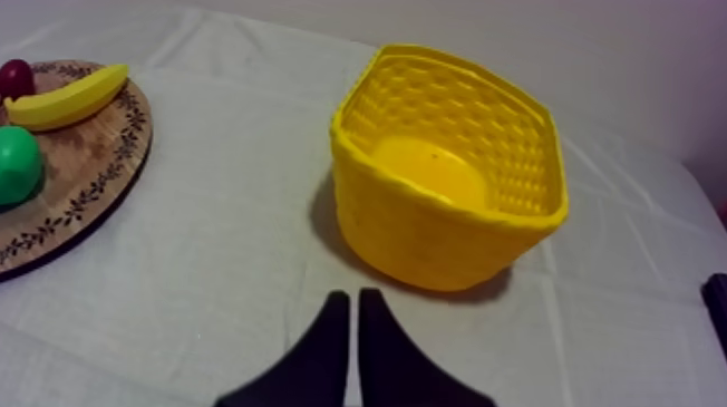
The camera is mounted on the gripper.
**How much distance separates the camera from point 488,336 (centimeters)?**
Depth: 31.9cm.

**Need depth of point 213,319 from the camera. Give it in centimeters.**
I'd estimate 27.3cm.

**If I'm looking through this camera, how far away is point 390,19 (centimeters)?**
The depth is 58.5cm.

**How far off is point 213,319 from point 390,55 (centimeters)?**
About 27.5cm apart.

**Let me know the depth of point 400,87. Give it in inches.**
Looks like 16.7in.

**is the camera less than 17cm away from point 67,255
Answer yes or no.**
No

